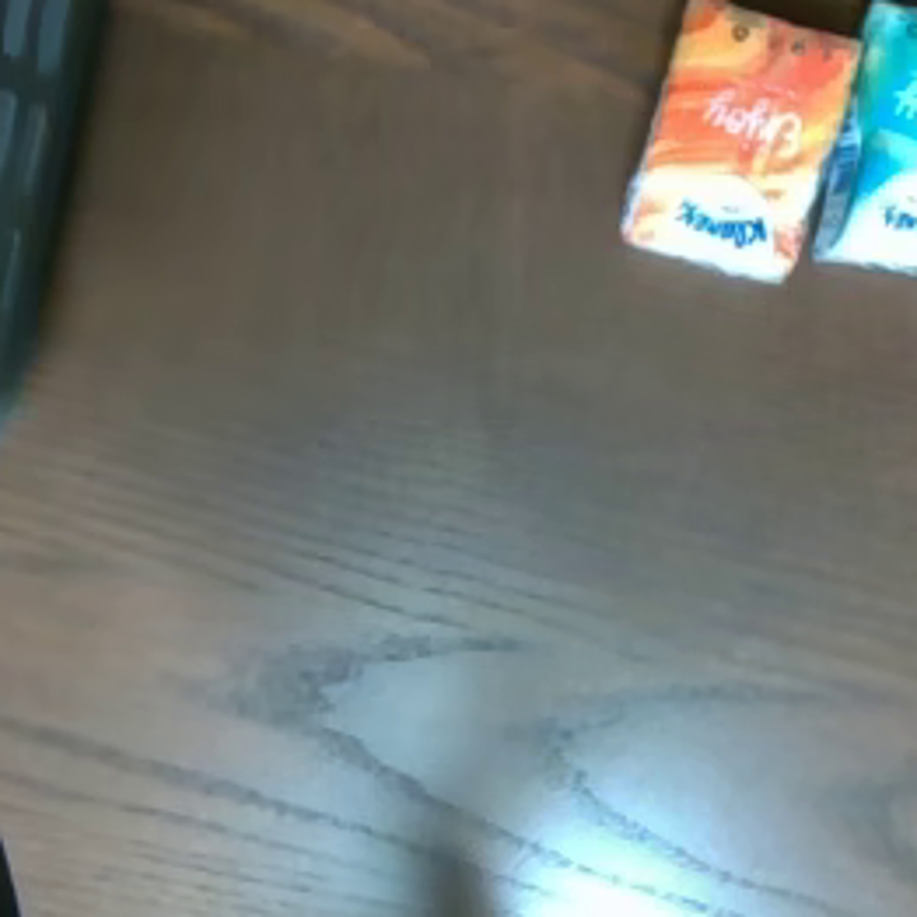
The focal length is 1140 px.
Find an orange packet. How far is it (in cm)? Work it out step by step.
Location: (757, 89)
Opposite edges: (702, 263), (777, 22)
Apparent span = sqrt((777 - 702)^2 + (263 - 22)^2) = 252 px
Real span ≈ 7.2 cm
Depth = focal length * real span / apparent span = 1140 * 7.2 / 252 = 32.6 cm
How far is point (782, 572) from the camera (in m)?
0.380
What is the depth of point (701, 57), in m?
0.332
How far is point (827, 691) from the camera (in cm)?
38.4
